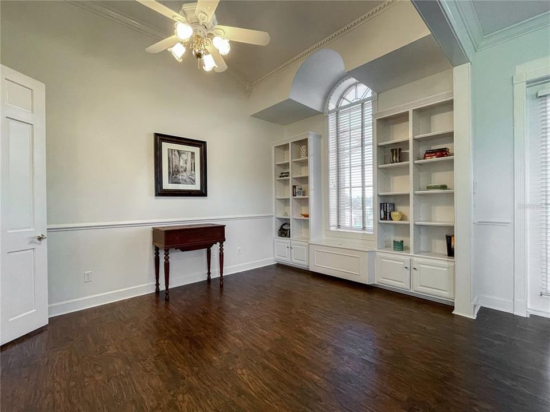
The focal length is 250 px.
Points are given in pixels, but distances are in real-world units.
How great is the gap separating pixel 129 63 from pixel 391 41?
335cm

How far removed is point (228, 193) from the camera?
4516 mm

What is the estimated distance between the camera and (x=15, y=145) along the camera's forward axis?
2.38 metres

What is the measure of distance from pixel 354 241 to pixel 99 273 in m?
3.70

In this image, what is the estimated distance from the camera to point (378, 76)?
11.2ft

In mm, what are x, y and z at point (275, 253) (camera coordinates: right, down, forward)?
(17, 971, 5121)

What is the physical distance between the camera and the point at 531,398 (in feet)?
5.14

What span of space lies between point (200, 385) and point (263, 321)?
3.27ft

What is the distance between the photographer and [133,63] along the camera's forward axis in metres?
3.46

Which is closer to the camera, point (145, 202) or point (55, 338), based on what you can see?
point (55, 338)

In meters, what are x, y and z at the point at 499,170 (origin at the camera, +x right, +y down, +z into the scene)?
(2.51, -0.40, 2.83)

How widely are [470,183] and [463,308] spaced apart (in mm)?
1349

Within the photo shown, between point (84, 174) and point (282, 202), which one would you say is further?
point (282, 202)

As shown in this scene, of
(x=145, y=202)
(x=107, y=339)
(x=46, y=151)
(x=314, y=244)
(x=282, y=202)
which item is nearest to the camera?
(x=107, y=339)

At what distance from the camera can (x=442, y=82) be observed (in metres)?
3.24

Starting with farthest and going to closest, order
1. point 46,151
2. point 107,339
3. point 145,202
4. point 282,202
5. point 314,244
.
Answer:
point 282,202, point 314,244, point 145,202, point 46,151, point 107,339

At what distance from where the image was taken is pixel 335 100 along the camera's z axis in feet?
15.0

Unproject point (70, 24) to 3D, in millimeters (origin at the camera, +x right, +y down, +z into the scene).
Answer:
(-2431, -2165, 3004)

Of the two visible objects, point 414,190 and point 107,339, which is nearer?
point 107,339

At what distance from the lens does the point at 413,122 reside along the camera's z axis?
3.29m

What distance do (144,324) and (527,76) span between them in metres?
4.77

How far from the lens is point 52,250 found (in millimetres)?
2867

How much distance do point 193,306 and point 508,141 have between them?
4.05 m
